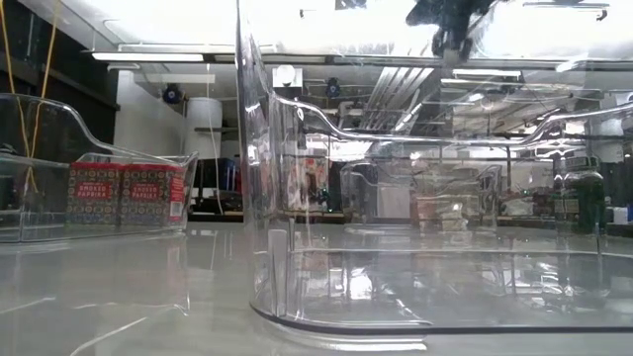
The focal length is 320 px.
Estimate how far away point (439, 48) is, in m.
0.461
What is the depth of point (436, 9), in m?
0.357
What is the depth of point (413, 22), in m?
0.363
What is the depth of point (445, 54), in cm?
44.9
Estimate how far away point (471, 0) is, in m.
0.381
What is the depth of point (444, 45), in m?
0.461
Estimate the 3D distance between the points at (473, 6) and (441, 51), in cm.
7.4
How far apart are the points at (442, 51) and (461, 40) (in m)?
0.029
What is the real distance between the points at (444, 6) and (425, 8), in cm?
2.0
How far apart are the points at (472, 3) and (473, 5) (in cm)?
0.4
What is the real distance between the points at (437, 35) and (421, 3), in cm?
10.4
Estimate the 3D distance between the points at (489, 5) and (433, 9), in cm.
8.3
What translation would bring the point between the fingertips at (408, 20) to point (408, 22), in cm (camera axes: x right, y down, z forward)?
0.0, 0.2, 0.0
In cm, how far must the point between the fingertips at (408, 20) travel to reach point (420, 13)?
1.4
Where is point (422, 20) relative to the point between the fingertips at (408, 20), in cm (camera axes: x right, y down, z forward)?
1.5, 0.0, -0.1
